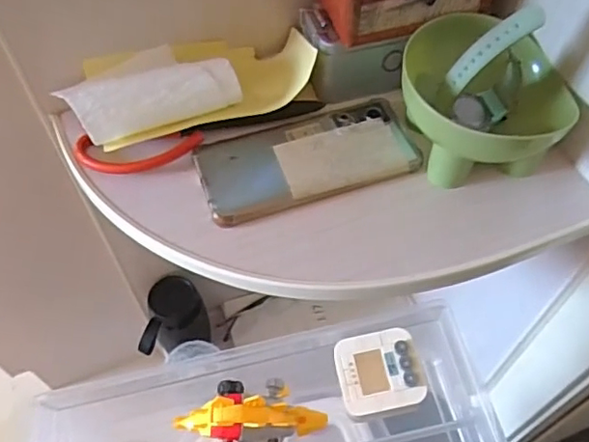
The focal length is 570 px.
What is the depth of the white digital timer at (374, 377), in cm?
29.4
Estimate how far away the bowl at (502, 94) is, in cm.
43.2
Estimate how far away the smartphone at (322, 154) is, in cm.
45.0
